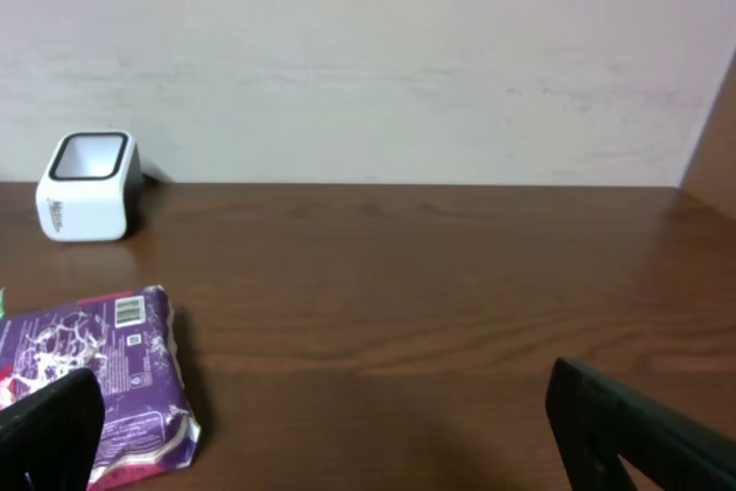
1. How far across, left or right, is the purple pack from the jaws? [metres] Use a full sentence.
The left-right offset of the purple pack with respect to the end effector is 0.128m to the left.
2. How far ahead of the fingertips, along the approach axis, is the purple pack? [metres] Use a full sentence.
Along the tool axis, the purple pack sits beyond the tool tip by 0.147m.
